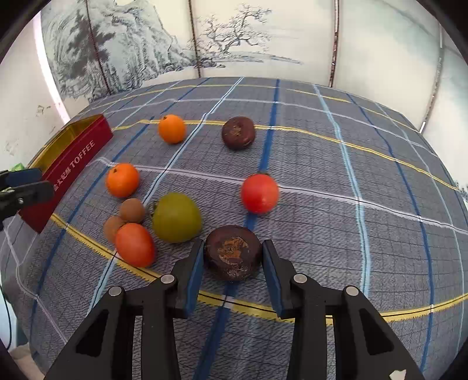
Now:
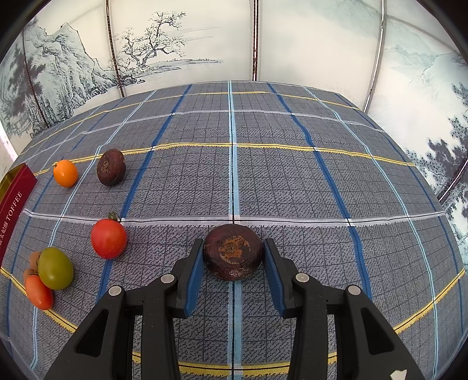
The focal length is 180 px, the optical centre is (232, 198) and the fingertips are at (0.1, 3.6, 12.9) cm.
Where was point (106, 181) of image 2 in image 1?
[235, 144]
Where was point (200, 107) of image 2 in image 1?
[299, 102]
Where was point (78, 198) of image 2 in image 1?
[190, 155]
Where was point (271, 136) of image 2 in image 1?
[365, 141]
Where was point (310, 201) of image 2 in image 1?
[398, 197]
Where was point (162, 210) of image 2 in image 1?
[301, 181]
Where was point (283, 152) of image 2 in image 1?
[376, 157]
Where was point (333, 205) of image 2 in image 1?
[410, 203]
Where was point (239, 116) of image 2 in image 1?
[336, 118]
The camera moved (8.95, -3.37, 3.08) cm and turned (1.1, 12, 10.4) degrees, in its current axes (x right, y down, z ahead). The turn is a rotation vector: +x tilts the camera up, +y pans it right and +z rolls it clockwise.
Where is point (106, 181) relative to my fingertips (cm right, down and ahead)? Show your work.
In image 1: (235, 144)
Lens distortion: too large to triangulate
Depth by eye ≈ 16.0 cm
Right of the camera ≈ -13.7 cm
Down from the camera ≈ -1.9 cm
Offset = (right, down, depth) − fingertips = (-13.7, -1.9, 16.0) − (0.1, 3.6, 12.9) = (-13.8, -5.5, 3.1) cm
Is that point where the fingertips would close? no
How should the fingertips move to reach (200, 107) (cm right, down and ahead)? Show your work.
In image 1: (299, 102)
Lens distortion: too large to triangulate
Depth by eye ≈ 29.1 cm
Right of the camera ≈ -5.8 cm
Down from the camera ≈ -16.4 cm
Offset = (right, down, depth) − fingertips = (-5.8, -16.4, 29.1) − (0.1, 3.6, 12.9) = (-5.9, -20.0, 16.2) cm
Is that point where the fingertips would close? no
